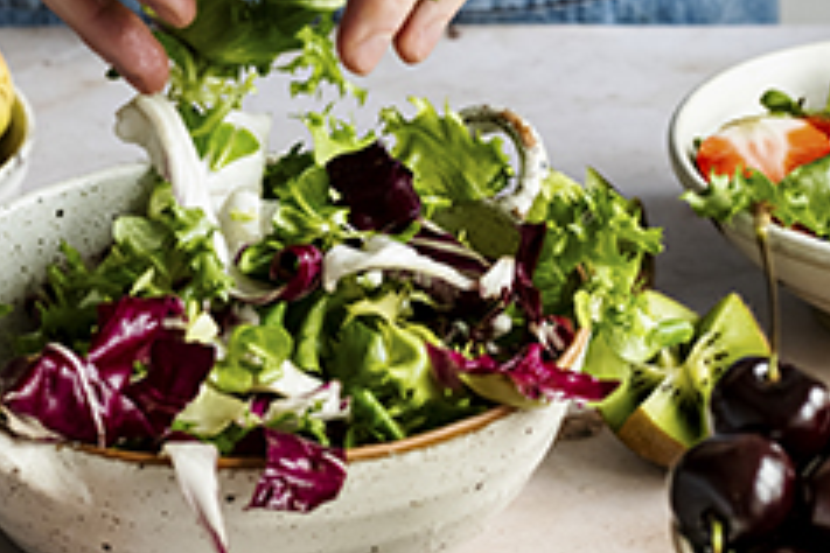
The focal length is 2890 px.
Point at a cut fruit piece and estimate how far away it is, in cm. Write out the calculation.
Position in the image: (688, 383)
Edge pixels: (635, 453), (747, 306)
Apparent size = sqrt((747 - 635)^2 + (453 - 306)^2) = 185 px
Real size ≈ 4.8 cm
Distance = focal length * real size / apparent size = 2890 * 4.8 / 185 = 75.0 cm
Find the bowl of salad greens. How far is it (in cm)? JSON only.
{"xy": [271, 351], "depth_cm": 66.4}
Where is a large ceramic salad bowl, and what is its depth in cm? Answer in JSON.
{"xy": [180, 481], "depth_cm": 63.7}
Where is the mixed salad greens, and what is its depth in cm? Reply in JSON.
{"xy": [306, 243], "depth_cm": 71.7}
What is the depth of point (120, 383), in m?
0.665
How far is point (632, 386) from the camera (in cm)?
75.5
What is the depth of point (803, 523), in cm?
60.1
